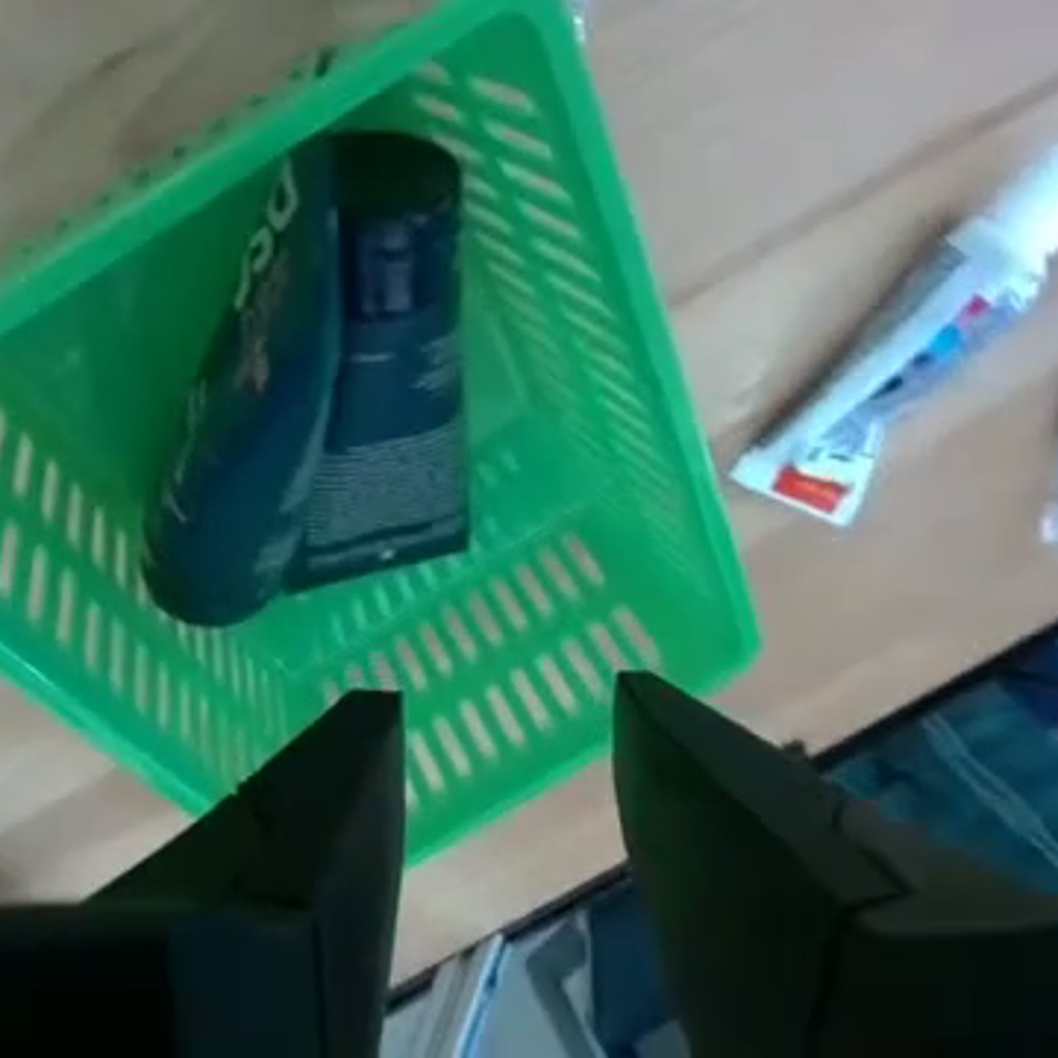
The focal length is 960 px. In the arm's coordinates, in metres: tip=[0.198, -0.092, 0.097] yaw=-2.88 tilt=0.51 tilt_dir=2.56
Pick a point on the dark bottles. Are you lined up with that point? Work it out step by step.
Dark bottles: at (321, 383)
Going straight down, the gripper lands at: (329, 390)
Error right in the image ≈ -0.001 m
Error up in the image ≈ 0.001 m
Image right, in the arm's axes = (cos(yaw), sin(yaw)) = (cos(-2.88), sin(-2.88)) = (-0.966, -0.259)
Image up, in the arm's axes = (-sin(yaw), cos(yaw)) = (0.259, -0.966)
Move = error right × image right + error up × image up = -0.001 × (-0.966, -0.259) + 0.001 × (0.259, -0.966) = (0.001, -0.001) m
New position = tip + move = (0.198, -0.092) + (0.001, -0.001) = (0.199, -0.093) m
Distance to move = √(0.001² + (-0.001)²) = 0.001 m
Lined up (within 0.02 m)? 0.001 < 0.02, so yes
